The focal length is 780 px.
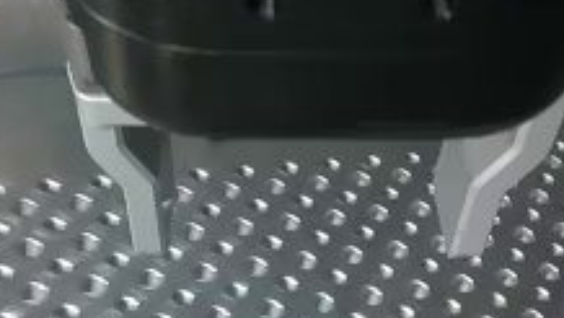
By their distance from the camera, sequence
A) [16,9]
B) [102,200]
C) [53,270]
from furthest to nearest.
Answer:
[16,9], [102,200], [53,270]

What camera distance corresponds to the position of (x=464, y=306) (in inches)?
11.75

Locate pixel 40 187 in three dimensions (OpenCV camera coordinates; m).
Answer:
(-0.094, 0.011, 0.301)

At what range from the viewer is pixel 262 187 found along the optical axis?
0.324 metres

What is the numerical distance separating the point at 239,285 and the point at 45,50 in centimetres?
15.3

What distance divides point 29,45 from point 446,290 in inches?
8.45

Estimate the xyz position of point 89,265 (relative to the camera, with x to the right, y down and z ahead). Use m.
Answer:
(-0.069, 0.038, 0.277)

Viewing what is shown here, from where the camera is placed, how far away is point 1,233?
283mm

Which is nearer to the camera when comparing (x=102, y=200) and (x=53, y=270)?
(x=53, y=270)

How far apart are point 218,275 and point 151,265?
0.081 ft

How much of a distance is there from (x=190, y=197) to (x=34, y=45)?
0.372 feet

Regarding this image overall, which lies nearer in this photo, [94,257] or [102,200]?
[94,257]

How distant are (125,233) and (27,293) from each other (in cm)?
4.3

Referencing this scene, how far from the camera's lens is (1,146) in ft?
1.019

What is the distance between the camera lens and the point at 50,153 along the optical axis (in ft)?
1.027

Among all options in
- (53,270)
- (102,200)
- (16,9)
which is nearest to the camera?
(53,270)

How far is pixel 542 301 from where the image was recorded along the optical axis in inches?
12.17

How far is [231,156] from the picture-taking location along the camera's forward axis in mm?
334

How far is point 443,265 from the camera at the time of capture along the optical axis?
312 millimetres

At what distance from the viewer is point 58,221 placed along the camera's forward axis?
0.290 metres

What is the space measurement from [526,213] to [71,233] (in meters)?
0.193

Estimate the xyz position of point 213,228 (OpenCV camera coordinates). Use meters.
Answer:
(-0.026, 0.027, 0.301)
